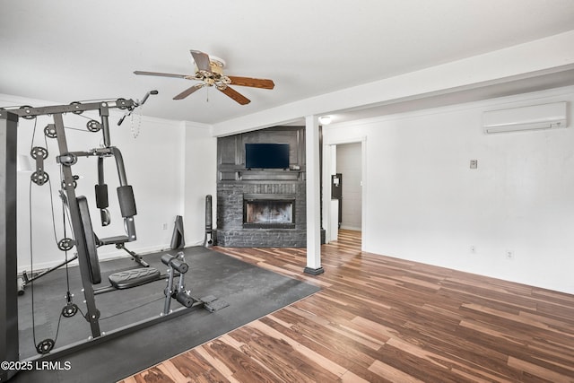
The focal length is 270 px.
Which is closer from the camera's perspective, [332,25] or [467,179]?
[332,25]

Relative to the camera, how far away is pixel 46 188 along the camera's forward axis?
13.5ft

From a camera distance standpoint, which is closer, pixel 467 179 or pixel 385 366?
pixel 385 366

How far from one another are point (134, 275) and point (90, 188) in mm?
2781

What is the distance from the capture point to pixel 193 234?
5633 millimetres

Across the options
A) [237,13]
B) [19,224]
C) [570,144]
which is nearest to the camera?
[237,13]

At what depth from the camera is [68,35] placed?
7.32ft

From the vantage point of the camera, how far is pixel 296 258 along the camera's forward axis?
4.71 meters

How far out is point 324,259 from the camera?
462 centimetres

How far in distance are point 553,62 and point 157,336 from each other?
4.05 meters

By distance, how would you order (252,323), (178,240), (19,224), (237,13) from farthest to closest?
(178,240) → (19,224) → (252,323) → (237,13)

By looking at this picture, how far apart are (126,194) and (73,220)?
451mm

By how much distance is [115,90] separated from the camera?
3.56m

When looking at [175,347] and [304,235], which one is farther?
[304,235]

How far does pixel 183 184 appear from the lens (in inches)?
216

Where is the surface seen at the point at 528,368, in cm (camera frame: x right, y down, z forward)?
(173, 126, 195)

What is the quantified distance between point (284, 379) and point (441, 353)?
1.24m

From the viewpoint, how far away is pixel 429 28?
216 centimetres

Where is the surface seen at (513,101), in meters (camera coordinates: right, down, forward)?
(3.00, -1.19, 3.61)

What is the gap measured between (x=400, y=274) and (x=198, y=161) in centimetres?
429

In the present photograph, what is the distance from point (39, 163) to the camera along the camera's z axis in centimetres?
202

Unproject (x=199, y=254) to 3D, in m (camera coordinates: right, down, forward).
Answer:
(-1.60, 1.15, 5.00)

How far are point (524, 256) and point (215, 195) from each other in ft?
17.3
